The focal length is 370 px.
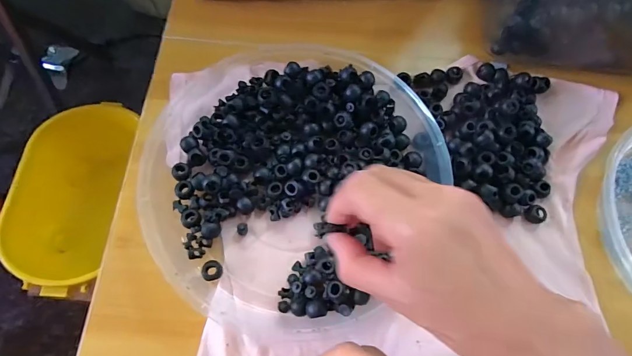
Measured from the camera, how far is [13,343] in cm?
74.6

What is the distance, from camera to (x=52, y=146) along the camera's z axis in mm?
496

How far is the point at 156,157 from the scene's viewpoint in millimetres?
288

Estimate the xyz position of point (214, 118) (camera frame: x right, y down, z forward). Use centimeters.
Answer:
(-8.9, -5.2, 32.3)

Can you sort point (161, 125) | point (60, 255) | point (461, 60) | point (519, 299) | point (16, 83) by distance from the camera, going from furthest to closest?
1. point (16, 83)
2. point (60, 255)
3. point (461, 60)
4. point (161, 125)
5. point (519, 299)

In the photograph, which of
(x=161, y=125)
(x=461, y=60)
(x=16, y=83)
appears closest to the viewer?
(x=161, y=125)

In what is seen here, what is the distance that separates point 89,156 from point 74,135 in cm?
3.8

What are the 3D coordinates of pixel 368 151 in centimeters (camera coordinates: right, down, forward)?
(4.6, -2.3, 31.9)

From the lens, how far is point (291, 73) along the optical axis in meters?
0.326

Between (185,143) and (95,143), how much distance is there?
12.89 inches

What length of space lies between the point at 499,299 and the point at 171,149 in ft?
0.902

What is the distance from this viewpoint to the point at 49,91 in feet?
2.364

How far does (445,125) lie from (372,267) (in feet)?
0.600

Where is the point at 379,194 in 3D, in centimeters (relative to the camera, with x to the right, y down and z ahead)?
(3.3, 0.9, 19.2)

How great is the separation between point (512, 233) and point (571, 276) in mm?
54

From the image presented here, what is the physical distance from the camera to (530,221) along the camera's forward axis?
0.310 m

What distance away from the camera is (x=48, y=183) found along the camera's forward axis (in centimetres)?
49.6

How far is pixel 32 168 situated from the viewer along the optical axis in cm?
47.5

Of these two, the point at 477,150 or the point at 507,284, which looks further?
the point at 477,150

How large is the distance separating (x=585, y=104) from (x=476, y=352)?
0.293 metres

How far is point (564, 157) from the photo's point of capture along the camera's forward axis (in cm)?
32.6

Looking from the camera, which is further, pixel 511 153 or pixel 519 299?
pixel 511 153

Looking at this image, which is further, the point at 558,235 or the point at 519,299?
the point at 558,235
